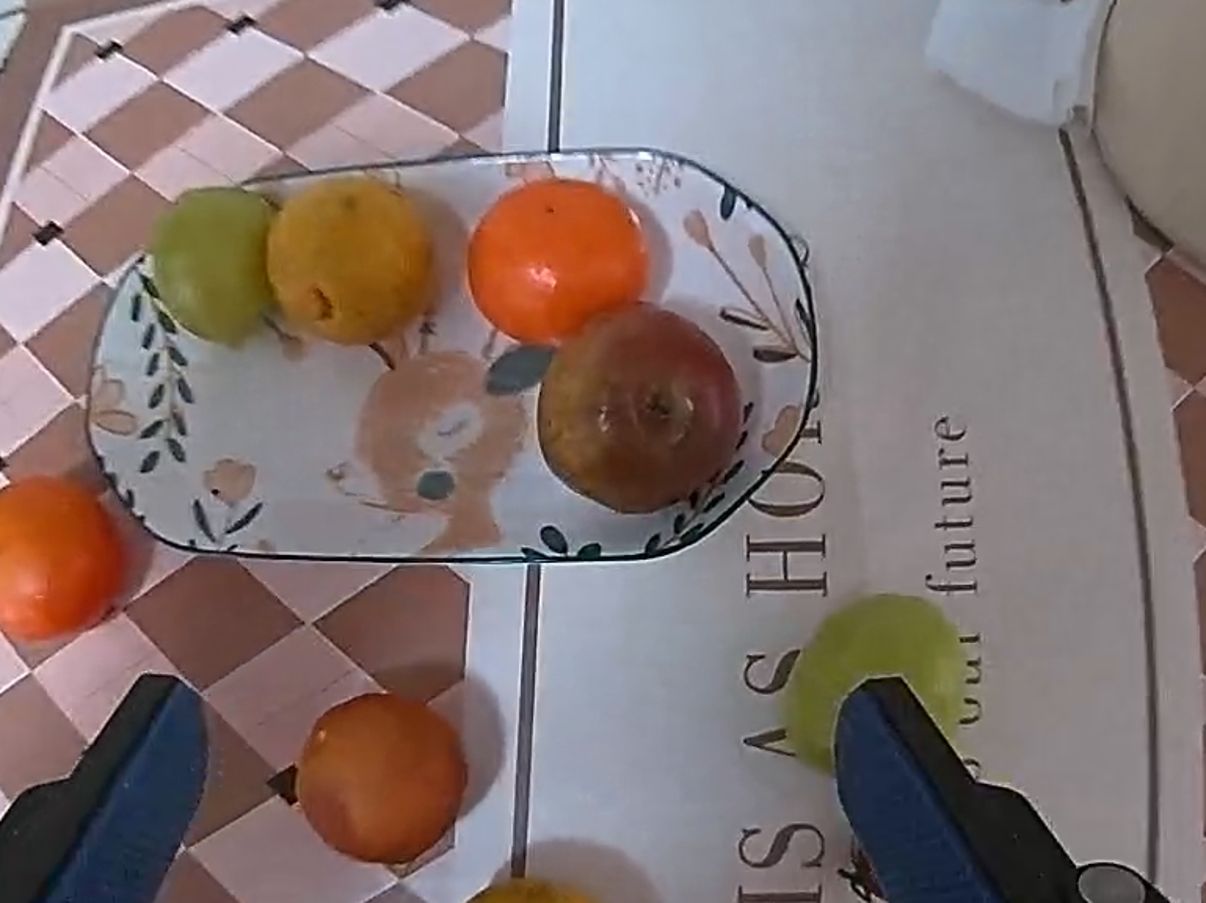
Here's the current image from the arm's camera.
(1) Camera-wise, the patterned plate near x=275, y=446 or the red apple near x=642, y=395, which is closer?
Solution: the red apple
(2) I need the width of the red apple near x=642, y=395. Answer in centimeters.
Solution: 6.2 centimeters
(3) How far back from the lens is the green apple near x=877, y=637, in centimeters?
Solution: 27.0 centimeters
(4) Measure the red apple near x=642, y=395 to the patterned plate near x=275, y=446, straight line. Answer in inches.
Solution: 6.0 inches
